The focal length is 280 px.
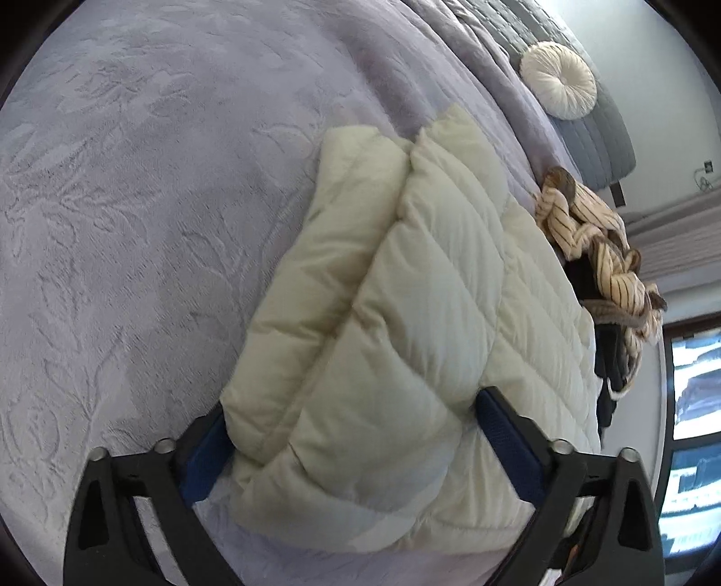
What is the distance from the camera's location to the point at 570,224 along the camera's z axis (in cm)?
32.8

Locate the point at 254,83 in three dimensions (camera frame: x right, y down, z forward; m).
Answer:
(-0.064, -0.134, 0.119)

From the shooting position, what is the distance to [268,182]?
11.8 centimetres

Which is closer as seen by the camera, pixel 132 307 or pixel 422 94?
pixel 132 307

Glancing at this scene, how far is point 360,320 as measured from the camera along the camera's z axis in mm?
81

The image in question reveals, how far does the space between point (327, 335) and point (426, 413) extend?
0.042 metres

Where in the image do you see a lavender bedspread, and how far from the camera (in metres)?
(135, 203), 0.079 metres

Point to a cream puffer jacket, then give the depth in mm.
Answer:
[406, 325], 81 mm

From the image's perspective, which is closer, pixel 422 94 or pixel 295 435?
pixel 295 435

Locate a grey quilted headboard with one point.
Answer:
(603, 135)

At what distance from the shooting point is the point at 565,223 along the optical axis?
0.328 m

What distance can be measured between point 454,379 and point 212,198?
0.121m

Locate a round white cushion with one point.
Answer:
[559,79]

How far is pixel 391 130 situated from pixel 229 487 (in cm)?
24.4

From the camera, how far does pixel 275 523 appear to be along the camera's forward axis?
0.068 meters

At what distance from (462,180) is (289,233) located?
0.267ft

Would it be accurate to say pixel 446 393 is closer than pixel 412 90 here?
Yes

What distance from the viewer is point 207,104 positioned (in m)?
0.100

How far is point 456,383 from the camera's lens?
3.76 inches

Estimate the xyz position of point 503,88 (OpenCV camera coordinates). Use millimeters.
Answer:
(333, -510, 439)

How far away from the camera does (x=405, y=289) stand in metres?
0.083
